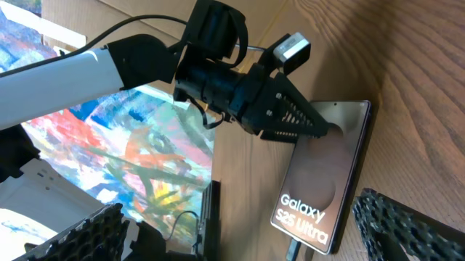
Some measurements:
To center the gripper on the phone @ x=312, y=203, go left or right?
Looks like right.
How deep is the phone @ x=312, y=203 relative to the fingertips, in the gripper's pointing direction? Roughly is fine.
Roughly 129 mm ahead of the tips.
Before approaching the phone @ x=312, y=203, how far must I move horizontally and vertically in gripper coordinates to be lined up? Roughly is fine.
The gripper should go 89 mm right and 109 mm down.
